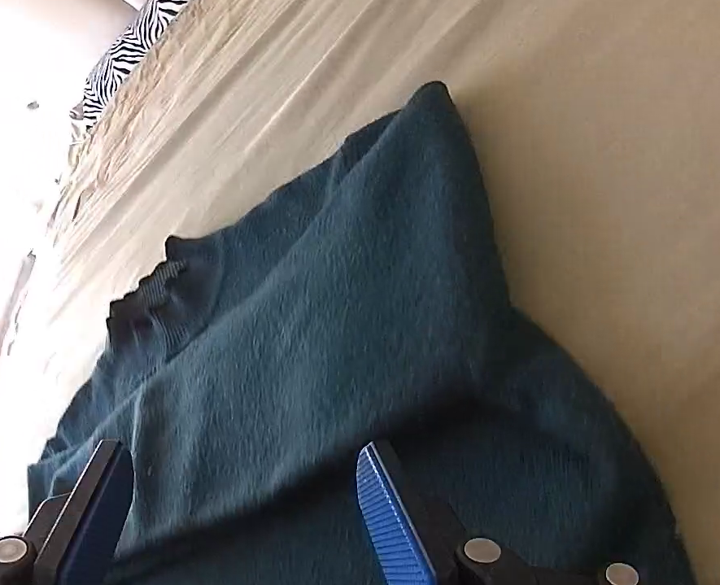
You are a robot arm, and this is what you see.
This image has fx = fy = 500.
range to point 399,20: 32.0 cm
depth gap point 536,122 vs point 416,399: 3.3 cm
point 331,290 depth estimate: 23.2 cm
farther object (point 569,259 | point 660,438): point 569,259
